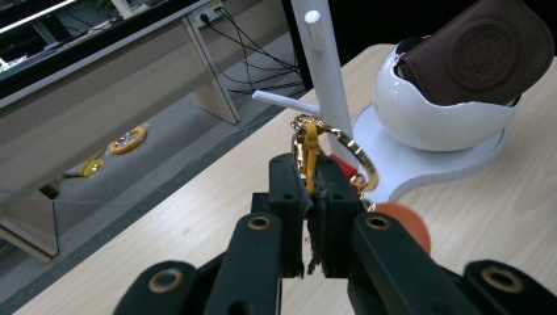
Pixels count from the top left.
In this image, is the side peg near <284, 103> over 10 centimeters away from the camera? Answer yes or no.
Yes

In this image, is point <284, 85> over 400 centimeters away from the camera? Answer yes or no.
No

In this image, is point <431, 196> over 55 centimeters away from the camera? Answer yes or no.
No

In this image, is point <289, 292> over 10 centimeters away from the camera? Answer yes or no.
Yes

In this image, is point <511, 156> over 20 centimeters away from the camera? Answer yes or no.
Yes

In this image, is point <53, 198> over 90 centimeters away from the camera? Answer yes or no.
Yes

